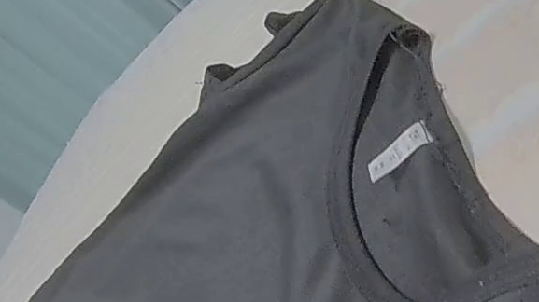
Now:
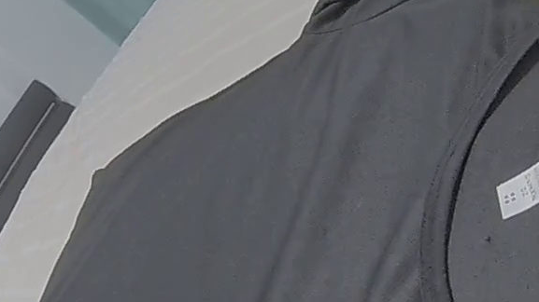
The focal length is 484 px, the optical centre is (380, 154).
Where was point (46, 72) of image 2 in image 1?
out of view
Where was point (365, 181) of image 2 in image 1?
out of view
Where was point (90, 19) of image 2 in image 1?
out of view
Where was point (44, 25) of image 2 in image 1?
out of view
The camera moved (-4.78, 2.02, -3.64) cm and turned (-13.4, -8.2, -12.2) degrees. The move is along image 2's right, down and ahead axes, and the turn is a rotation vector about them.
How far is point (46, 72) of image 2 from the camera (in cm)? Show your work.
Same point in image 1: out of view, so can't triangulate
Depth by eye ≈ 224.3 cm
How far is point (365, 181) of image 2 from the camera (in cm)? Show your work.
Same point in image 1: out of view, so can't triangulate
Depth by eye ≈ 27.0 cm
